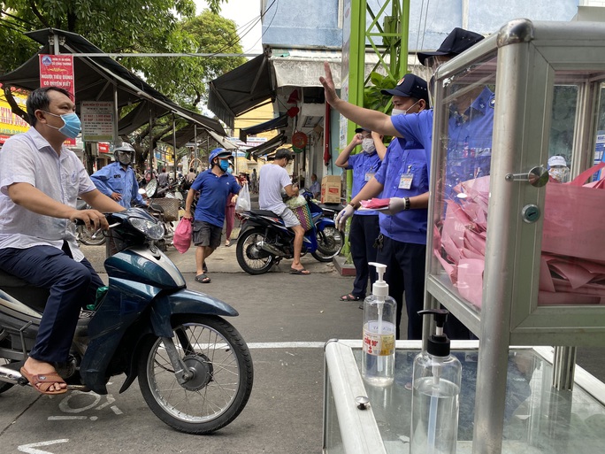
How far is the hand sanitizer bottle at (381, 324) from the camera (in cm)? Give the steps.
Endpoints: (380, 263), (376, 386)
Actual size ≈ 39.3 cm
Size in the image = sqrt((380 - 376)^2 + (386 - 263)^2) = 123 px
Focal length ≈ 480 px
Depth = focal length * actual size / size in the image = 480 * 39.3 / 123 = 153.4 cm
